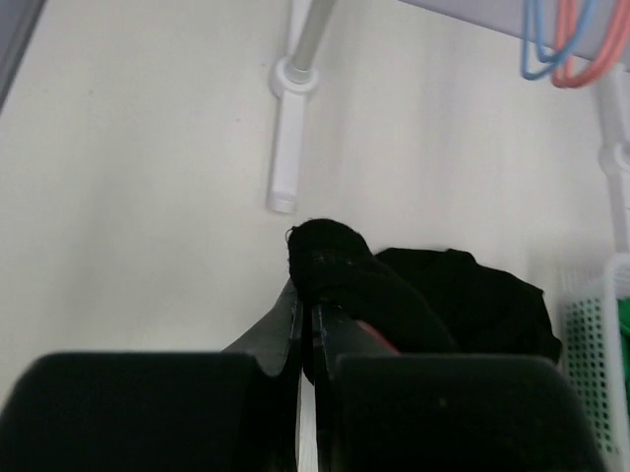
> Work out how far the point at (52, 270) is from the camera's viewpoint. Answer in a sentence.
It's roughly 38.4 cm from the lens.
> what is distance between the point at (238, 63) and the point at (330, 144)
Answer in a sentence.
It comes to 16.0 cm.
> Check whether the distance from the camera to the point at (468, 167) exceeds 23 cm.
yes
